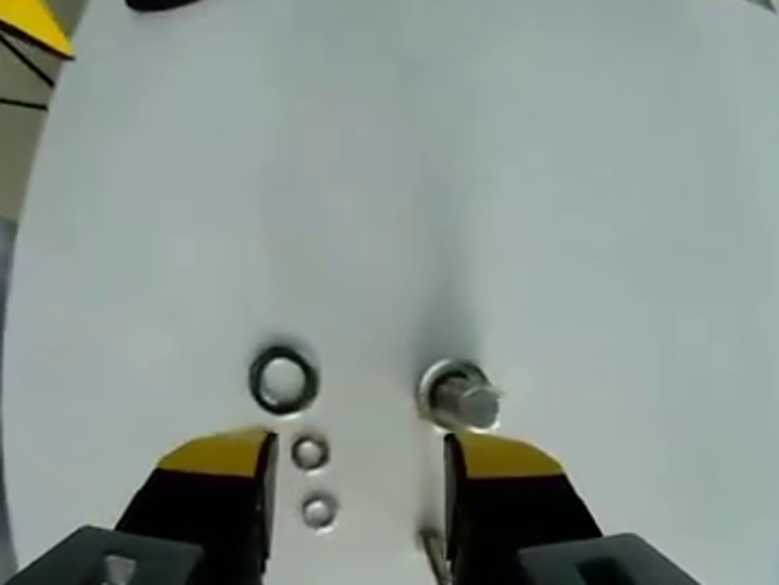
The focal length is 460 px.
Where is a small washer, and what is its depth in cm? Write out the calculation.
Location: (275, 399)
Opposite edges: (257, 357), (306, 406)
Apparent span = √((306 − 257)² + (406 − 357)²) = 69 px
True span ≈ 3.4 cm
Depth = focal length × true span / apparent span = 460 × 3.4 / 69 = 22.7 cm
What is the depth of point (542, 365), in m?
0.21
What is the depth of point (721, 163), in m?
0.24
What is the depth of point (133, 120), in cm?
26.2
